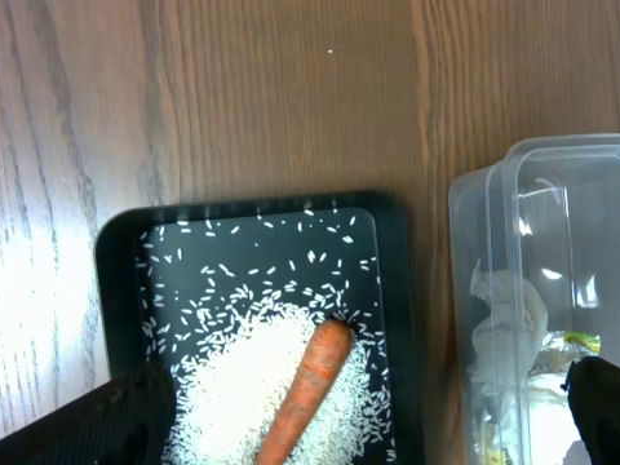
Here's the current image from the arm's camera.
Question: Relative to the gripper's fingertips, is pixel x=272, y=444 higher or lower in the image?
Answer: lower

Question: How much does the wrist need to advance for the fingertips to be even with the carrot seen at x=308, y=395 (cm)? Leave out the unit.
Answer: 13.6

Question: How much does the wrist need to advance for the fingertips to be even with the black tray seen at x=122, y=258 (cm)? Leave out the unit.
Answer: 15.7

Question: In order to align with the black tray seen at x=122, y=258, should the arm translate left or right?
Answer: left

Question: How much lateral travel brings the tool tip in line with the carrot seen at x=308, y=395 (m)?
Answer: 0.041 to the left

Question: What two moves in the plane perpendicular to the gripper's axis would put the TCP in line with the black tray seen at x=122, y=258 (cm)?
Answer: 15.5 to the left; 5.8 down

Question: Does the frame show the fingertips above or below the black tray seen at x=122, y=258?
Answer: below

